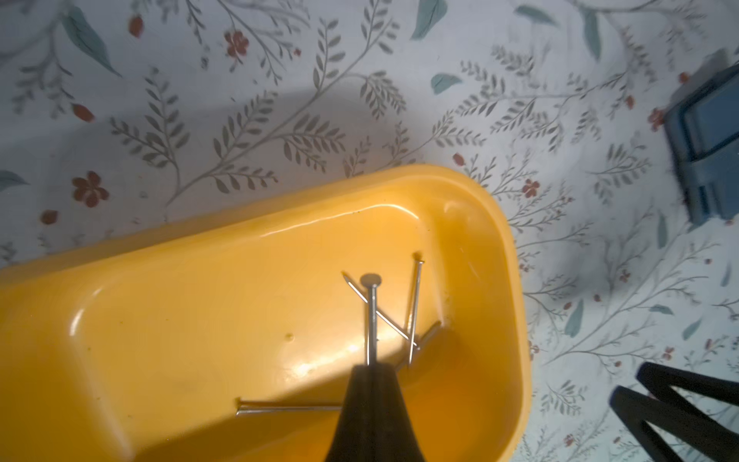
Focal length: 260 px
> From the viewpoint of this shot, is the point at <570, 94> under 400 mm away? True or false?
True
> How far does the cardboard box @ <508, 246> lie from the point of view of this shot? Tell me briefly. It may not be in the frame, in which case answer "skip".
skip
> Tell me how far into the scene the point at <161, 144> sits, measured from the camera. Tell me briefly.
Close to 141 mm.
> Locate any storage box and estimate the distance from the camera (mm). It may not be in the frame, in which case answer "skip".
<192, 280>, 149 mm
